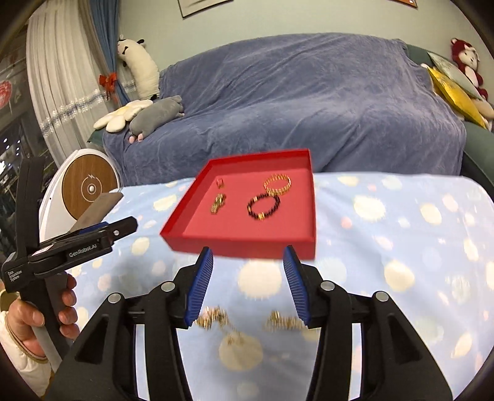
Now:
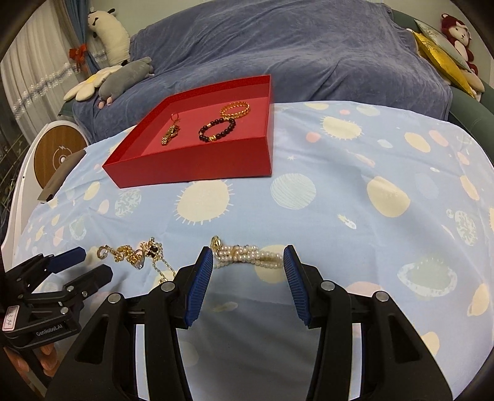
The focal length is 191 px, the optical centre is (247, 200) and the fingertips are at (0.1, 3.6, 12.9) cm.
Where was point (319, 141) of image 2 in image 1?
[351, 228]
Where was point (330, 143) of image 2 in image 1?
[360, 229]
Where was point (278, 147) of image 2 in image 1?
[319, 232]
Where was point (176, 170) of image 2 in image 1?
[231, 248]
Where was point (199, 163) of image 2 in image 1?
[253, 245]
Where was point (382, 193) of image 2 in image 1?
[395, 274]
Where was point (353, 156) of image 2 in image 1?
[376, 242]
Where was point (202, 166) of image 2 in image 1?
[255, 247]
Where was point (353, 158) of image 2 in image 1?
[376, 245]
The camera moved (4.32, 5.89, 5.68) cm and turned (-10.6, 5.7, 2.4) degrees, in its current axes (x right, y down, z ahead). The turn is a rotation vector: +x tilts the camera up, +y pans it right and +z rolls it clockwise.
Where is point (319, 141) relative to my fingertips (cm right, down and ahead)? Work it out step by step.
Same point in image 1: (351, 228)
Lens distortion: too large to triangulate
Depth ≈ 21.6 cm
Right of the camera ≈ 8.9 cm
Down from the camera ≈ -7.3 cm
Offset = (right, down, depth) − fingertips = (8.9, -7.3, 21.6) − (0.1, 3.6, 12.9) = (8.8, -10.9, 8.7) cm
Is that point where the fingertips would close? no
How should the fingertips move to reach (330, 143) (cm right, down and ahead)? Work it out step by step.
Same point in image 1: (360, 229)
Lens distortion: too large to triangulate
Depth ≈ 21.0 cm
Right of the camera ≈ 10.2 cm
Down from the camera ≈ -7.0 cm
Offset = (right, down, depth) − fingertips = (10.2, -7.0, 21.0) − (0.1, 3.6, 12.9) = (10.1, -10.6, 8.1) cm
Is that point where the fingertips would close? no
